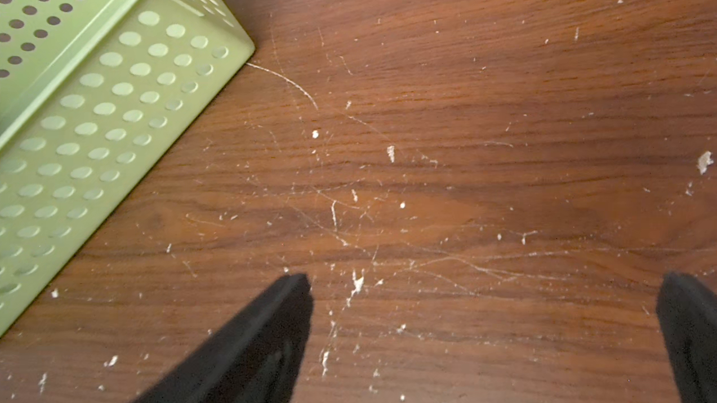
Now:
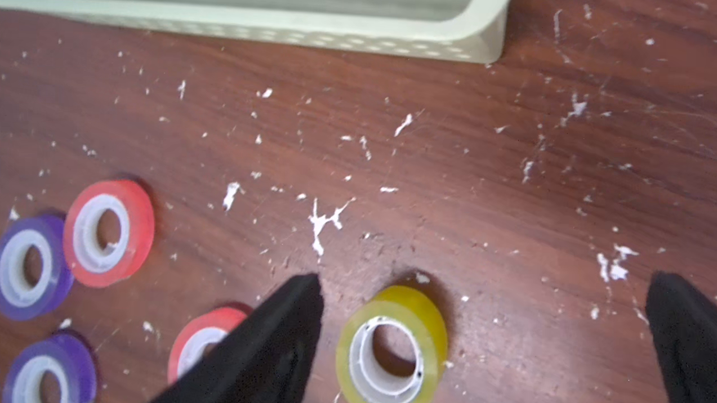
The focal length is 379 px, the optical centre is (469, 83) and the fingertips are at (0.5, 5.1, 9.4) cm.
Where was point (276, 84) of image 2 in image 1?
[121, 350]
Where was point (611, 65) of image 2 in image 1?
[378, 236]
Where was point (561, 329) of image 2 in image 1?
out of view
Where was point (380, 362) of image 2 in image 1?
out of view
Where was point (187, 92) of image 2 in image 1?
[45, 384]
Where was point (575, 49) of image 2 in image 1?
[349, 231]
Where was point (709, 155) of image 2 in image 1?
[463, 293]
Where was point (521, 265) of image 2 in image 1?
out of view
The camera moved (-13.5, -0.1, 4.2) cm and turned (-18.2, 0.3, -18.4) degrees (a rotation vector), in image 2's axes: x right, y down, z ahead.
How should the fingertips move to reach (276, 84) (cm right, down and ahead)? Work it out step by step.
Match in image 1: (121, 350)
Lens distortion: small
With the camera's turn undone = (121, 350) rotated by (18.2, -0.3, 18.4) degrees = (114, 97)
Disparity in x = 114 - 276 = -162 px
Pixels from centre = 114 - 469 = -355 px
Depth = (focal length × move right - pixels from centre × move ahead) / disparity = (379 × (-13.5) - (-355) × 4.2) / (-162) = (-5116.5 - (-1491)) / (-162) = -3625.5 / (-162) = 22.4 cm
Right of the camera = (x - centre x) × depth / focal length = (276 - 469) × 22.4 / 379 = -11.4 cm
Down from the camera = (y - centre y) × depth / focal length = (84 - 83) × 22.4 / 379 = 0.1 cm
Offset = (right, down, depth) - fingertips = (-11.4, 0.1, 22.4) - (0.5, 5.1, 9.4) = (-11.9, -5.0, 13.0) cm
If I closed now, would that point be between the fingertips? no
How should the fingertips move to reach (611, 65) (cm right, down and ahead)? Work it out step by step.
Match in image 1: (378, 236)
Lens distortion: small
With the camera's turn undone = (378, 236) rotated by (18.2, -0.3, 18.4) degrees = (359, 76)
Disparity in x = 359 - 611 = -252 px
Pixels from centre = 359 - 469 = -110 px
Depth = (focal length × move right - pixels from centre × move ahead) / disparity = (379 × (-13.5) - (-110) × 4.2) / (-252) = (-5116.5 - (-462)) / (-252) = -4654.5 / (-252) = 18.5 cm
Right of the camera = (x - centre x) × depth / focal length = (611 - 469) × 18.5 / 379 = 6.9 cm
Down from the camera = (y - centre y) × depth / focal length = (65 - 83) × 18.5 / 379 = -0.9 cm
Offset = (right, down, depth) - fingertips = (6.9, -0.9, 18.5) - (0.5, 5.1, 9.4) = (6.4, -6.0, 9.1) cm
If I closed now, would that point be between the fingertips? no
